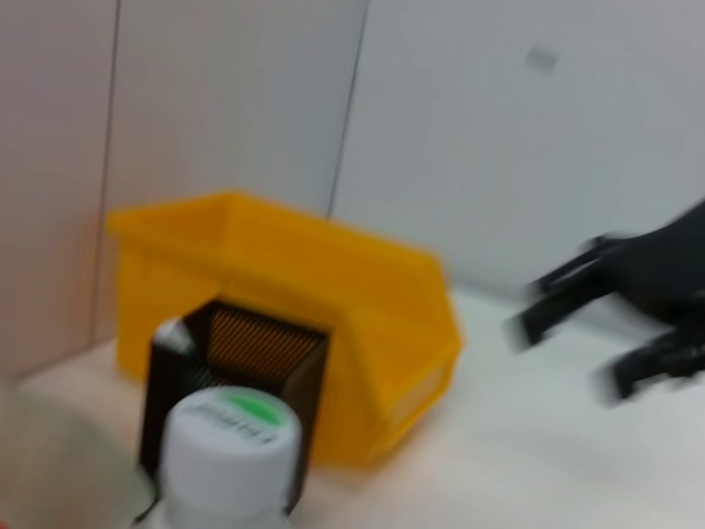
**Order point (567, 139) and point (130, 77) by distance to the camera: which is closest?**
Closer: point (130, 77)

**How much more distant from the viewpoint is point (497, 239) than point (597, 360)?**
by 134 millimetres

**What distance is point (631, 21) from the camera at?**
Approximately 785 millimetres.

**In this picture, how far from the camera is point (636, 72)?**
793 millimetres from the camera.

**Please verify whether the lens is less than 600 millimetres from point (493, 38). Reply YES or NO.**
NO.

**From point (567, 139), how far is point (597, 360)?**
Looks like 236 millimetres.

